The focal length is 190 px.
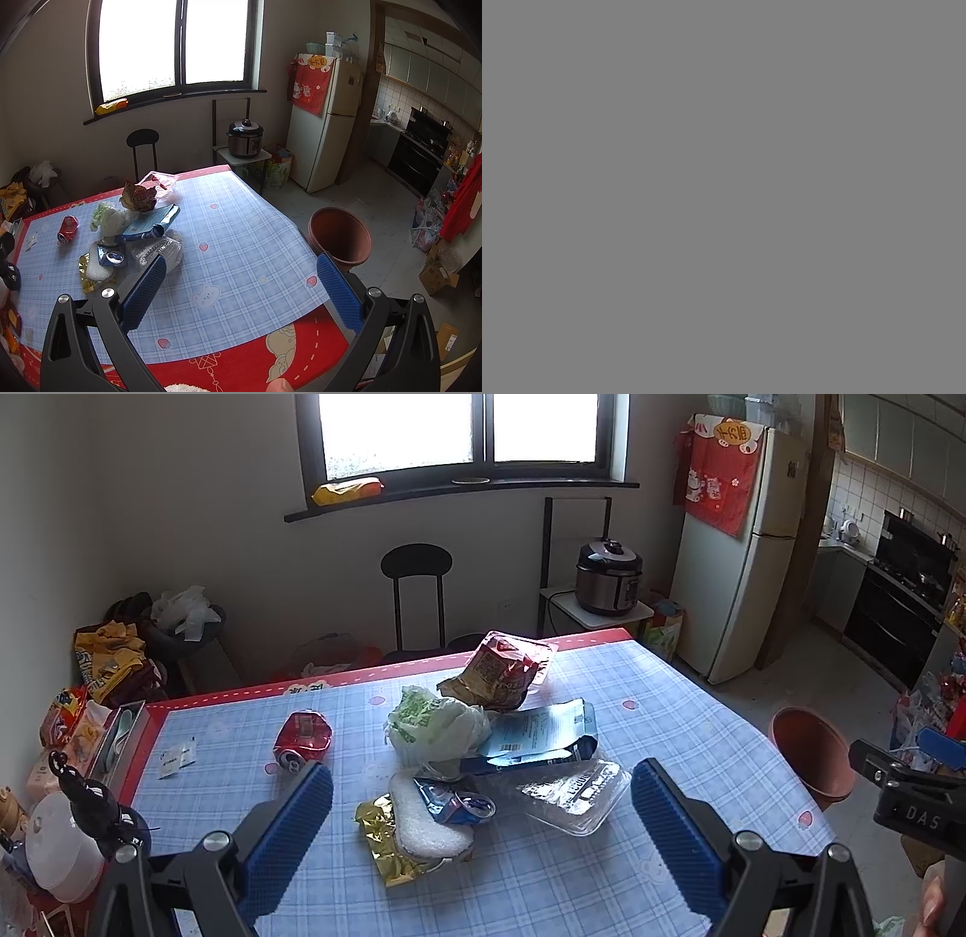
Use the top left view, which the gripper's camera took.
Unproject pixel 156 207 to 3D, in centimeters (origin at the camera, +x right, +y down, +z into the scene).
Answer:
(-28.2, 2.3, 57.8)

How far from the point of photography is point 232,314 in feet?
1.125

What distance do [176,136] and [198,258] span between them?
1230 mm

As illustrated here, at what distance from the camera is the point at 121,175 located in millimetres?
1292

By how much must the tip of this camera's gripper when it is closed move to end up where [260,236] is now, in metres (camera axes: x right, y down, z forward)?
(0.053, 0.062, 0.369)

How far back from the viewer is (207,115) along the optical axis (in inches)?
55.80

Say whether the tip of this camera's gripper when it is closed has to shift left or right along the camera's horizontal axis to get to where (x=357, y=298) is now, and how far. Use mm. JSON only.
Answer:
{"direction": "right", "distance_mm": 52}

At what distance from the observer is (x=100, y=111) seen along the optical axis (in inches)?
35.97

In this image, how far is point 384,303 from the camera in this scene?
53 mm

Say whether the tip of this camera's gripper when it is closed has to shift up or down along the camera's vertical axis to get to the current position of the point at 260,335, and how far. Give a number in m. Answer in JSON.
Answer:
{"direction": "down", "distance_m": 0.241}

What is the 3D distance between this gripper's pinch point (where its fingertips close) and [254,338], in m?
0.301

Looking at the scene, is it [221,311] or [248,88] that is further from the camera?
[248,88]

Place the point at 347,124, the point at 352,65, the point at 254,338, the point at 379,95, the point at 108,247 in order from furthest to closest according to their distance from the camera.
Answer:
the point at 379,95 → the point at 347,124 → the point at 352,65 → the point at 108,247 → the point at 254,338

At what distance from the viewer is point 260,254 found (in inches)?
18.18

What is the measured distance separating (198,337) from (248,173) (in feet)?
5.601

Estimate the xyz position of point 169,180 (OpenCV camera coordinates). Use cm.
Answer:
(-24.8, -6.8, 61.2)

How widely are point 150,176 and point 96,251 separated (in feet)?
1.142

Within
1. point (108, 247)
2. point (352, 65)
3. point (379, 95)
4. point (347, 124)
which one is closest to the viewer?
point (108, 247)

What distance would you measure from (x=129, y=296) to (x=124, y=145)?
1.462m

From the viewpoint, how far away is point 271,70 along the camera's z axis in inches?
55.30

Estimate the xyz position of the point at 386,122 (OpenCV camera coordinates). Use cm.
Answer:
(247.5, -131.2, 218.2)

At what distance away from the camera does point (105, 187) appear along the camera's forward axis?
1.192m

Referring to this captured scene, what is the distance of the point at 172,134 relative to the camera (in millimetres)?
1368

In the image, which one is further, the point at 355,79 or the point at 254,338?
the point at 355,79

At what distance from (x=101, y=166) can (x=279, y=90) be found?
68.75 inches

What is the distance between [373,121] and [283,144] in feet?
4.926

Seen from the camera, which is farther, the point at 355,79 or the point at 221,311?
the point at 355,79
